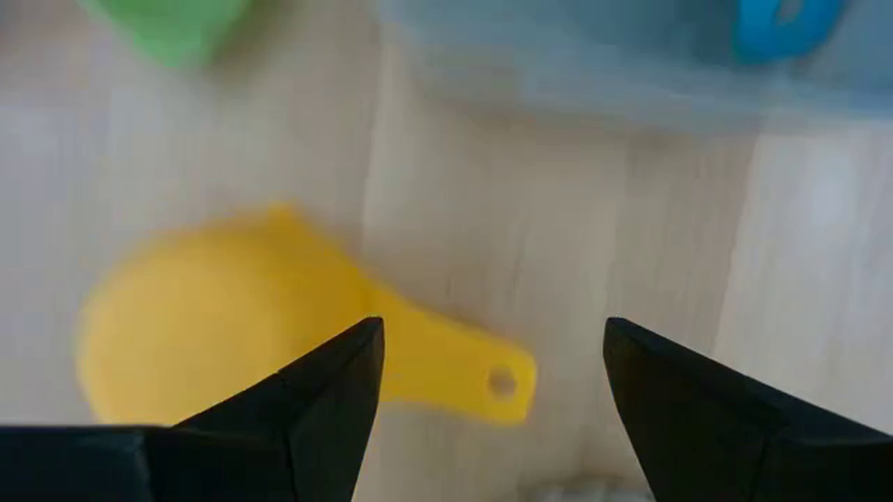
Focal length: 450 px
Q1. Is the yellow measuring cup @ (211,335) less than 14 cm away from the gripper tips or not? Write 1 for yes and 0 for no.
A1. 1

